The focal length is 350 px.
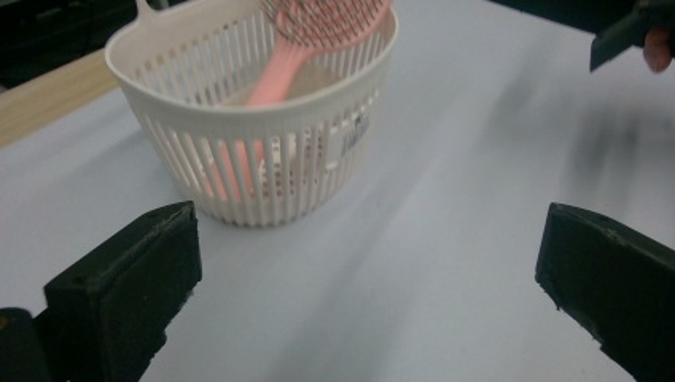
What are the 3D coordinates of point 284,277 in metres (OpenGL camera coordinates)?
(-0.033, -0.053, -0.211)

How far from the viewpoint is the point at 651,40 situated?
24.5 centimetres

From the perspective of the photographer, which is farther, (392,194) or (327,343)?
(392,194)

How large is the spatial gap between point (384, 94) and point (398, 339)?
22.1cm

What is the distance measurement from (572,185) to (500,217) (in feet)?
0.254

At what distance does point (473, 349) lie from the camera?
0.194 meters

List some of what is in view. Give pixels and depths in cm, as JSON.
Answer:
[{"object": "basket", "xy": [263, 150], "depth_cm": 17.0}, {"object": "brush", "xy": [279, 64], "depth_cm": 20.3}]

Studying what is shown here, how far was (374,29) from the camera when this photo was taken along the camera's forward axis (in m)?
0.205

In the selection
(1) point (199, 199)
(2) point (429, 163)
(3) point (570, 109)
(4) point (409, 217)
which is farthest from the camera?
(3) point (570, 109)

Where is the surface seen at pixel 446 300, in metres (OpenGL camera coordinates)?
(0.066, -0.066, -0.210)

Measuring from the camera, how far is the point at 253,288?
0.205 m

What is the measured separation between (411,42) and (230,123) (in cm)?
30.4

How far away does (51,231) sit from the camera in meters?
0.215

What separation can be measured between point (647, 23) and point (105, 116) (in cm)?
41.0

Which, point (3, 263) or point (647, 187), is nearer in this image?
point (3, 263)

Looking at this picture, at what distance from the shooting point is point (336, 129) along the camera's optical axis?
18.3 cm

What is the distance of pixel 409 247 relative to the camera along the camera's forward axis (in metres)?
0.230

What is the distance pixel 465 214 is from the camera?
25.1 cm
